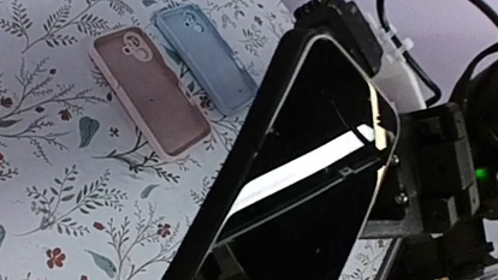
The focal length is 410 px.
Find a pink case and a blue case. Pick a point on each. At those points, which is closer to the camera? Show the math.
Pink case: at (148, 91), depth ≈ 41.9 cm
Blue case: at (205, 59), depth ≈ 49.4 cm
Depths: 41.9 < 49.4
Closer to the camera: pink case
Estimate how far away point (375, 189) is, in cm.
18.5
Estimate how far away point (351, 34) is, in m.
0.210
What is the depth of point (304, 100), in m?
0.159
